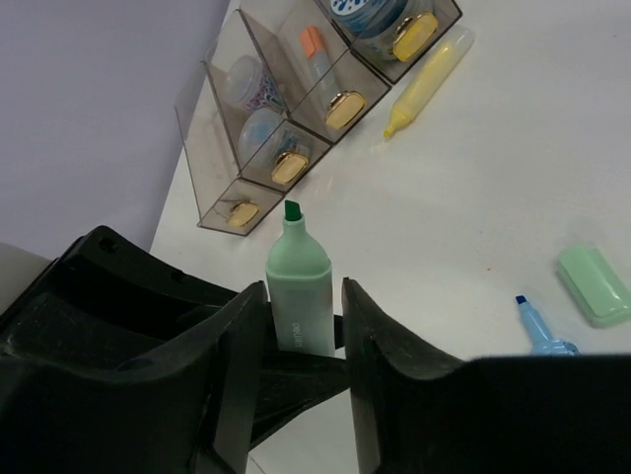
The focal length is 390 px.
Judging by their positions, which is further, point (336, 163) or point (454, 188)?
point (336, 163)

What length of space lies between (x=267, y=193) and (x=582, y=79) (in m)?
0.285

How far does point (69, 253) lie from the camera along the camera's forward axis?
158mm

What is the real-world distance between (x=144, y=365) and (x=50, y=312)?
83 millimetres

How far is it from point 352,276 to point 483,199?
0.127 metres

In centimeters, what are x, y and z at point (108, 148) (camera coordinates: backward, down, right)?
(-58.8, -13.9, -31.7)

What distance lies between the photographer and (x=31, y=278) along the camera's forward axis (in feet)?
0.511

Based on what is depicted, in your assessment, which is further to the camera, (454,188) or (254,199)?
(254,199)

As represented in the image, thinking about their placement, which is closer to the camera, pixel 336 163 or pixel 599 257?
pixel 599 257

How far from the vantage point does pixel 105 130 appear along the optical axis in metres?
0.578

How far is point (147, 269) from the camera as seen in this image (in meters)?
0.165

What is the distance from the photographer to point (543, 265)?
244 millimetres

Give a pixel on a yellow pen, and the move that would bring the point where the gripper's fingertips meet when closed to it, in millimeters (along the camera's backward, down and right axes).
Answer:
[426, 81], offset (-171, -150, 95)

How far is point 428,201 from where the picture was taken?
0.309 meters

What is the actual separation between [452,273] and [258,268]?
22.5cm

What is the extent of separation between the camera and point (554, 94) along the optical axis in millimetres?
260

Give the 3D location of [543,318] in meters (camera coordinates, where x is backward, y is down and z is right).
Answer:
(-0.238, 0.049, 0.140)

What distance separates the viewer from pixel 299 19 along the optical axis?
476 millimetres
